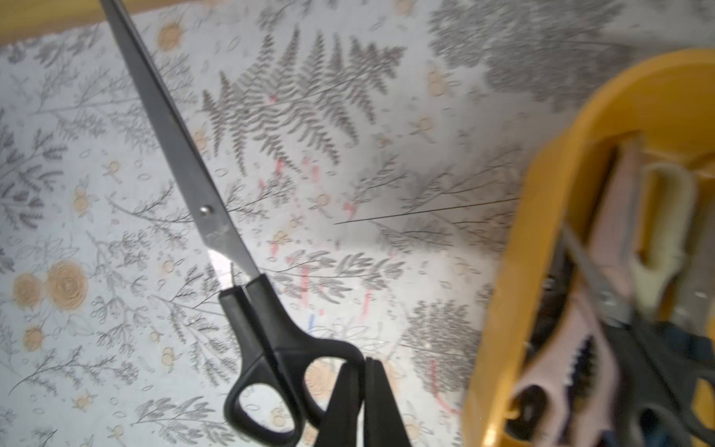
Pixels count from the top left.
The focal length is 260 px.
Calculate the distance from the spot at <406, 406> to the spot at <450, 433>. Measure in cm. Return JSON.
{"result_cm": 3.3}

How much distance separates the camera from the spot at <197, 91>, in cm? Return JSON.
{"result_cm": 20.6}

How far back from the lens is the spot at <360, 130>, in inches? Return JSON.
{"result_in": 7.4}

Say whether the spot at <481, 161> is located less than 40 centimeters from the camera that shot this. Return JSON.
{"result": true}

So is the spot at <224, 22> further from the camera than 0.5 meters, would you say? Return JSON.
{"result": false}

